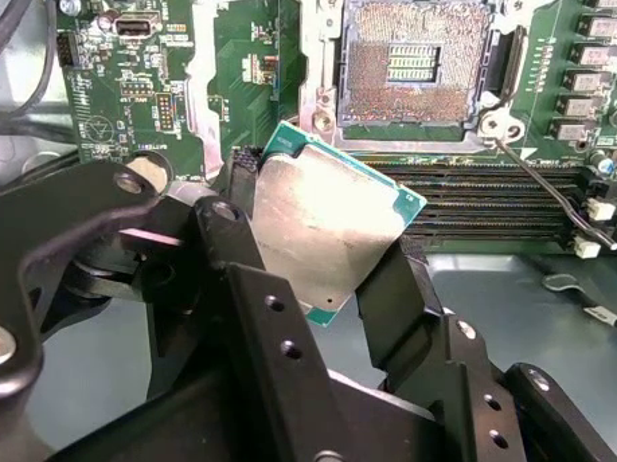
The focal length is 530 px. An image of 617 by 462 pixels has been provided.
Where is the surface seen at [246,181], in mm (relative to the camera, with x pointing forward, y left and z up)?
(139, 16, 13)

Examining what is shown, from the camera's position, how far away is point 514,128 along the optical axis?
0.233m

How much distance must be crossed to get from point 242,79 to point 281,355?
16.4cm

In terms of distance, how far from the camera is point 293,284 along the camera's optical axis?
156 millimetres

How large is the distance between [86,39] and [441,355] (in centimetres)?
18.3

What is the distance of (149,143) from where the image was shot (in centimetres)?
23.2

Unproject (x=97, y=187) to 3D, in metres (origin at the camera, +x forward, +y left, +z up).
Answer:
(0.101, 0.041, 0.008)

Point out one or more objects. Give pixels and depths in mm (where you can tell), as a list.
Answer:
- thin wire lever (551, 190)
- memory sticks (487, 176): 243 mm
- cpu cover (199, 77): 218 mm

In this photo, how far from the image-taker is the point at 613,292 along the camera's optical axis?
24.7cm

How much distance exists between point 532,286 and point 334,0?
0.512ft

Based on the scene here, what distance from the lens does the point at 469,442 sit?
8.2cm

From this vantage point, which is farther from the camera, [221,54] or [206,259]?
[221,54]

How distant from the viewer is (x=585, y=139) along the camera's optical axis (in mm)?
235

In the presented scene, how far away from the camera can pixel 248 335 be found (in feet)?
0.262

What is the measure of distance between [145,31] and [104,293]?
13.6 cm

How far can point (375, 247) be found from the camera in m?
0.152

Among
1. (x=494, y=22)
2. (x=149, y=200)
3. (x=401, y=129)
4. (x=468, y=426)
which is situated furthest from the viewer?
(x=401, y=129)

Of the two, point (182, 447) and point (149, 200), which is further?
point (149, 200)
